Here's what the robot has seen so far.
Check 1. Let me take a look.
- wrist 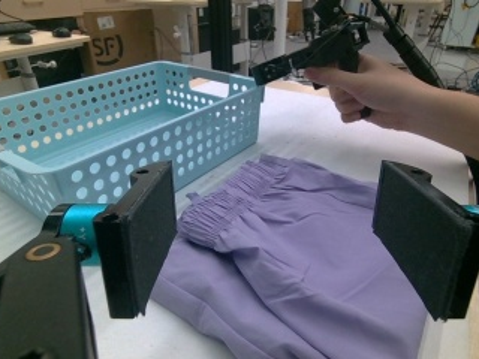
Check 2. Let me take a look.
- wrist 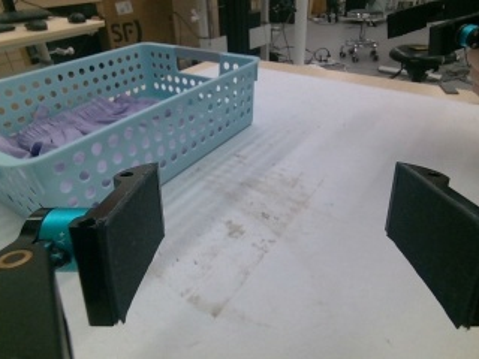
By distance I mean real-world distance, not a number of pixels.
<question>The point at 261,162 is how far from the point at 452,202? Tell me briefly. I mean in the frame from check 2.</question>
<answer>About 28.1 cm.</answer>
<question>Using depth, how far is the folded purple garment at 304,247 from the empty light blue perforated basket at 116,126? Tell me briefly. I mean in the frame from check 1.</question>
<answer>Around 34.9 cm, point to point.</answer>
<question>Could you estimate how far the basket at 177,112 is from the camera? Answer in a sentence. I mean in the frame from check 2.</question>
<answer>That's 30.1 cm.</answer>
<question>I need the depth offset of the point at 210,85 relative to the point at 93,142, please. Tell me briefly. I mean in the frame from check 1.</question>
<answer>25.1 cm farther.</answer>
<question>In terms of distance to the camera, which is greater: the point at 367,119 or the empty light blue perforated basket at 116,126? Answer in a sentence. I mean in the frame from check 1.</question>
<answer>The empty light blue perforated basket at 116,126 sits farther back.</answer>
